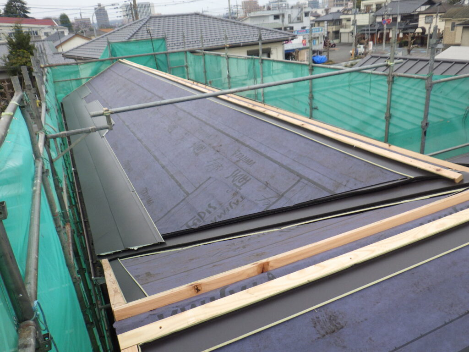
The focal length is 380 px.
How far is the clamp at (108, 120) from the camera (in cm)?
362.0
